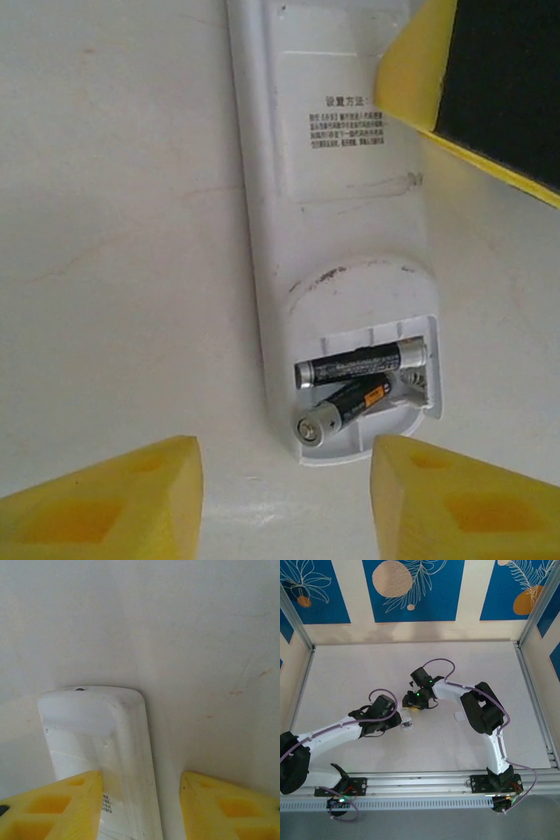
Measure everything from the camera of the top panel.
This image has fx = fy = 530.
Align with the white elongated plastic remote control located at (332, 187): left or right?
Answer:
Right for the white elongated plastic remote control located at (332, 187).
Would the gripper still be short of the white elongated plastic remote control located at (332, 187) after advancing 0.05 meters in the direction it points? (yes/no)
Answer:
Yes.
